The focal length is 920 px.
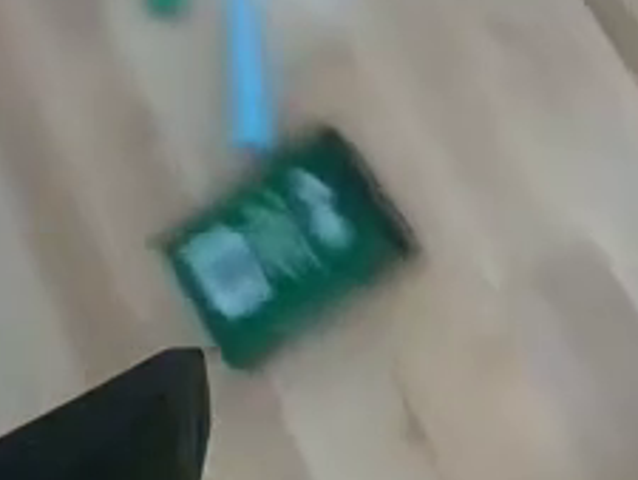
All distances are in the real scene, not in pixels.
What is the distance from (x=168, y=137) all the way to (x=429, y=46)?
11.7 cm

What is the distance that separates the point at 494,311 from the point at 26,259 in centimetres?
20.5

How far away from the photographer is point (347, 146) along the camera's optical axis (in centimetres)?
34.1

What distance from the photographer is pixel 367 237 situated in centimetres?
32.8

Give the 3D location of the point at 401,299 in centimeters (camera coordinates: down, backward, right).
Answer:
(2.2, -34.9, 3.2)

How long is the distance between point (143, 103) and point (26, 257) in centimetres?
8.2

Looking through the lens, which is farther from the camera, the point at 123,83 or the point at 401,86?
the point at 123,83

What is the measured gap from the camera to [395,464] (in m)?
0.34

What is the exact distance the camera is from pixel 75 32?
43.4 centimetres

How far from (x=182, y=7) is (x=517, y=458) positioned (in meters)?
0.24

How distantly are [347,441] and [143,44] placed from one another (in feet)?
0.65

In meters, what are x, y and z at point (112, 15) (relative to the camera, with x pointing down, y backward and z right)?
(-0.100, -0.429, -0.091)

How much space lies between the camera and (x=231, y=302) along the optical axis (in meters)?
0.34

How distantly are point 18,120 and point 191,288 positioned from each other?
142mm

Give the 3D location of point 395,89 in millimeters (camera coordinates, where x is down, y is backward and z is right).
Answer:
(-60, -370, 32)

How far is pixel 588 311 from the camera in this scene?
1.059ft

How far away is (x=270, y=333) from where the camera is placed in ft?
1.09

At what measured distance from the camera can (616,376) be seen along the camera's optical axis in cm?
31.4

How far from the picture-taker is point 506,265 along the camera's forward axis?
0.34 metres
